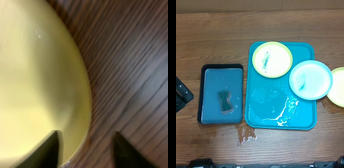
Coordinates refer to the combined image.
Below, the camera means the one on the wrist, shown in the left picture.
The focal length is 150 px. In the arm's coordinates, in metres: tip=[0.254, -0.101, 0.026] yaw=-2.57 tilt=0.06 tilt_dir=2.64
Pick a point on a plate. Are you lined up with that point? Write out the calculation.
Plate: at (8, 70)
Where the gripper would land: (84, 106)
Offset right in the picture: about -0.056 m
Offset up in the picture: about 0.033 m
Picture right, in the arm's axes = (cos(yaw), sin(yaw)) = (cos(-2.57), sin(-2.57)) = (-0.841, -0.541)
Picture up, in the arm's axes = (-sin(yaw), cos(yaw)) = (0.541, -0.841)
Move = offset right * picture right + offset up * picture up = -0.056 * (-0.841, -0.541) + 0.033 * (0.541, -0.841) = (0.065, 0.003) m
Goal = tip + move = (0.254, -0.101) + (0.065, 0.003) = (0.319, -0.098) m
Distance to move = sqrt(0.065^2 + 0.003^2) = 0.065 m
Lined up (within 0.02 m)? 0.065 >= 0.02, so no
